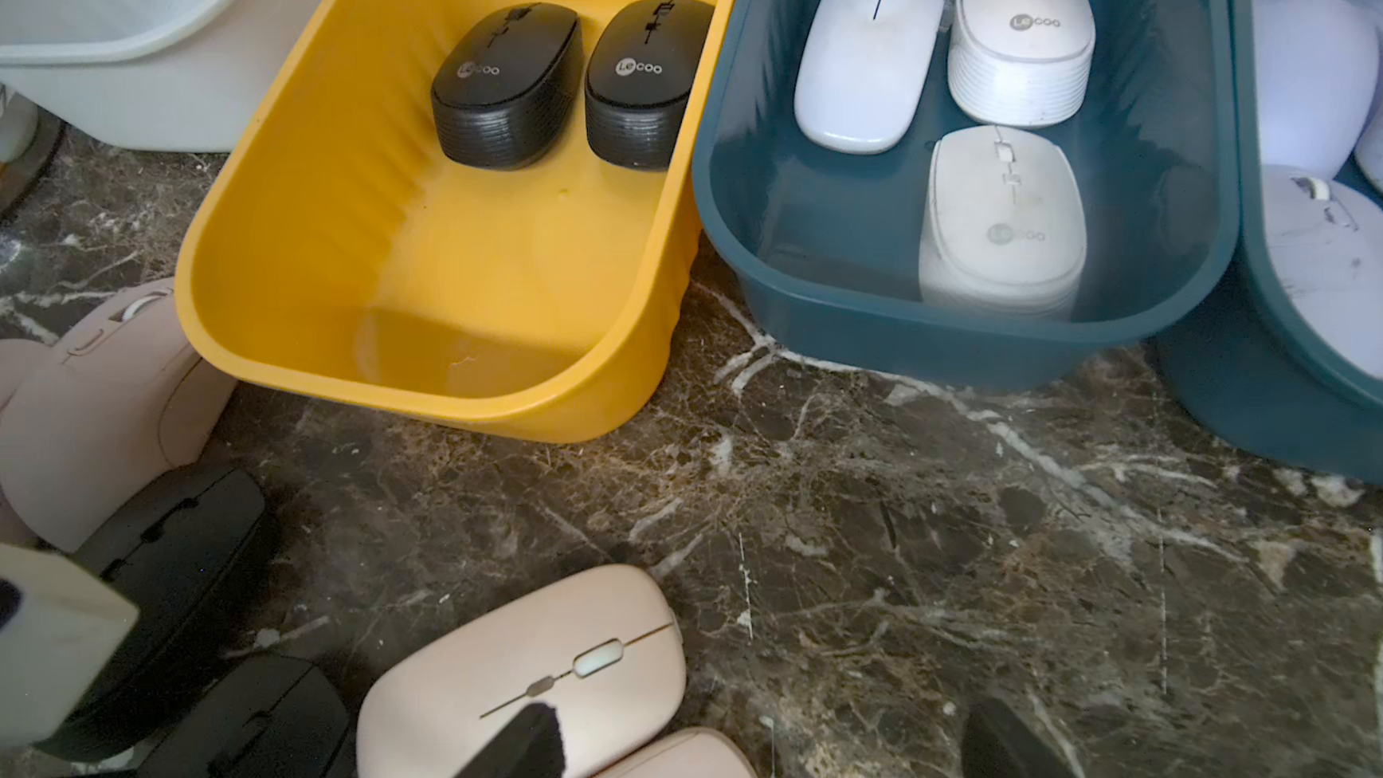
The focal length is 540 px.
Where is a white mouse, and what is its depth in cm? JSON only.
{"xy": [873, 30], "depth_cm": 23.8}
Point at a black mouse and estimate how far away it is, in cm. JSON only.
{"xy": [645, 60], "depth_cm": 23.5}
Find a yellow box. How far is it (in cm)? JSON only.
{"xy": [389, 279], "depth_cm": 24.4}
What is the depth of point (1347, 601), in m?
0.181
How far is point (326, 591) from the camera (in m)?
0.207
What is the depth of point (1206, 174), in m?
0.164
